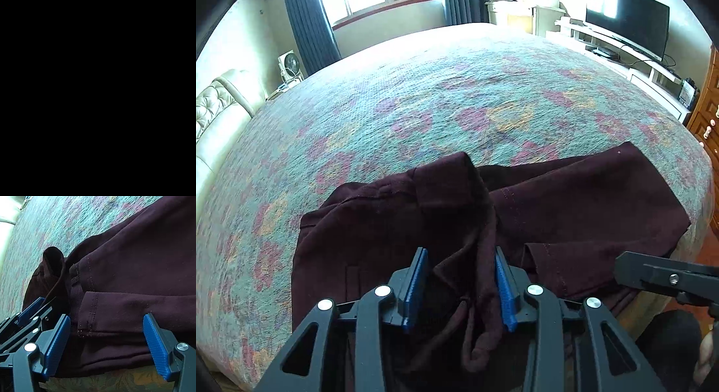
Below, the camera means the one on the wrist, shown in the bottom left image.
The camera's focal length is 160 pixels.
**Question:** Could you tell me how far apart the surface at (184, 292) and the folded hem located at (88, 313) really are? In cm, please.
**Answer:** Looks like 10.9 cm.

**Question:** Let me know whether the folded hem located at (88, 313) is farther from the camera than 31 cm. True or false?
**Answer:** False

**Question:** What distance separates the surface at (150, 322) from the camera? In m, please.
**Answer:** 0.105 m.

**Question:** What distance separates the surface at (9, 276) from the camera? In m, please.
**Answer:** Roughly 0.911 m.

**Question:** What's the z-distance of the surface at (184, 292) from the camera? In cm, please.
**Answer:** That's 12.1 cm.

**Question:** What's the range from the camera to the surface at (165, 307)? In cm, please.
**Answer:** 12.8 cm from the camera.

